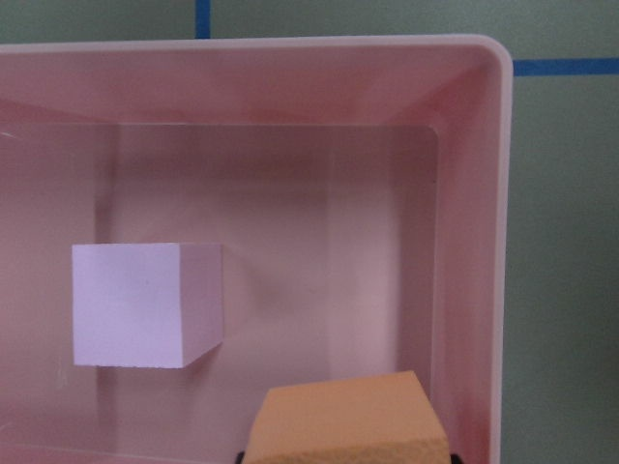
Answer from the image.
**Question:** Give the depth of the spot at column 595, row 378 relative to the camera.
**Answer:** 10.4 inches

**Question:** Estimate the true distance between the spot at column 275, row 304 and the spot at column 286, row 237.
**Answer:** 1.7 inches

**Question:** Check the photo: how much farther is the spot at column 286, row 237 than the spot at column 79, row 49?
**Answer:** 3.4 inches

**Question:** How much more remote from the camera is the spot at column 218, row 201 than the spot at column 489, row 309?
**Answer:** 4.3 inches

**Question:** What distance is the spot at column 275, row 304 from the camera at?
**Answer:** 11.2 inches

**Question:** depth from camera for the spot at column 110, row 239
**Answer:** 11.7 inches

